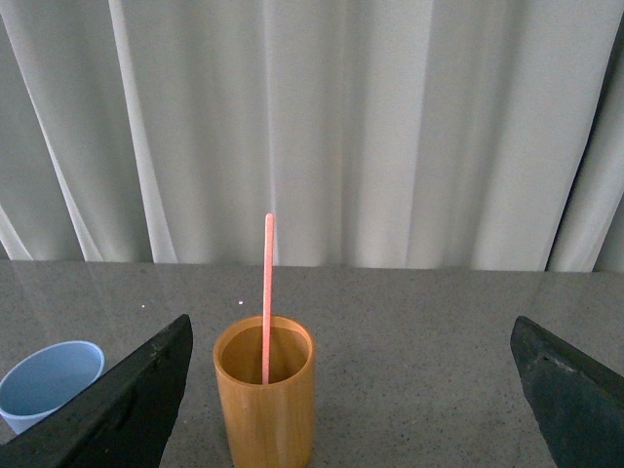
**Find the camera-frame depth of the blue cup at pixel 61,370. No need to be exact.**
~14 in

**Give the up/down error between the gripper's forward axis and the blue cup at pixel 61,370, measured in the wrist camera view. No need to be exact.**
down: 8 in

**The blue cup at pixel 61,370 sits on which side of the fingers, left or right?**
left

